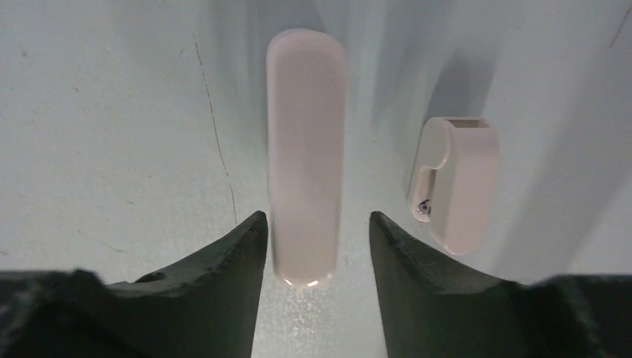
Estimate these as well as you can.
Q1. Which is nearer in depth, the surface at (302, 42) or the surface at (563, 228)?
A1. the surface at (302, 42)

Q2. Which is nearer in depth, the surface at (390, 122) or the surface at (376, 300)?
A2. the surface at (390, 122)

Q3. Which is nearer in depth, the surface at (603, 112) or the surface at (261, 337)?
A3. the surface at (603, 112)

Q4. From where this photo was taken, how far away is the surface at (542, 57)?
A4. about 162 millimeters

